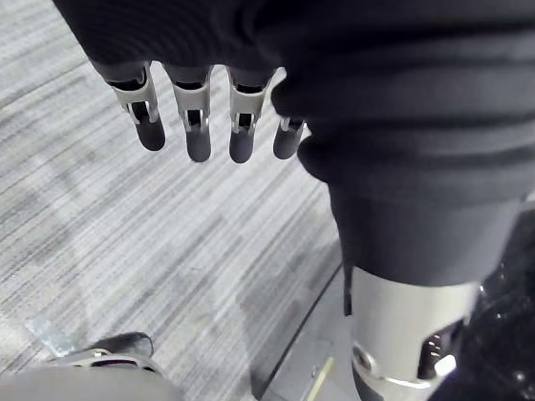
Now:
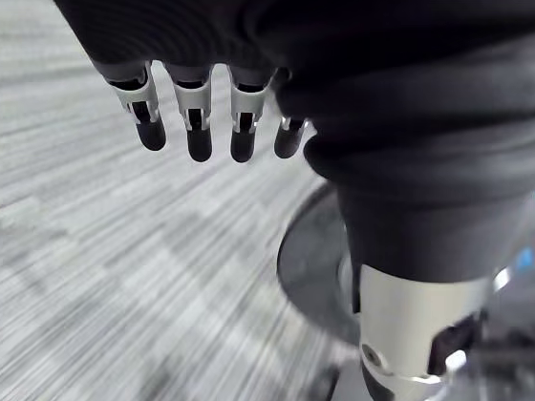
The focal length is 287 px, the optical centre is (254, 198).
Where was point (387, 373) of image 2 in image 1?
moved
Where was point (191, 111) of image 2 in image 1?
on the gripper
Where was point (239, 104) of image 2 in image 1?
on the gripper
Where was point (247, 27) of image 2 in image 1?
on the gripper
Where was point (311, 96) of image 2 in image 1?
on the gripper
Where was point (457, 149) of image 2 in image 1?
on the gripper
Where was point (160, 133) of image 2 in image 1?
on the gripper
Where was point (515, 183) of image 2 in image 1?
on the gripper
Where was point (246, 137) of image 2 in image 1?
on the gripper
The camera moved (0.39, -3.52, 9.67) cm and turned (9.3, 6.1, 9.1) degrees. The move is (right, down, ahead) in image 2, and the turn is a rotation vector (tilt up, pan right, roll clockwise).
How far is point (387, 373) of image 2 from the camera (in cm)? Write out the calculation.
In image 1: it moved, so can't triangulate
Depth by eye ≈ 15.9 cm
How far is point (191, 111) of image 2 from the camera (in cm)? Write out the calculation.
In image 1: it moves with the camera, so can't triangulate
Depth by eye ≈ 15.6 cm
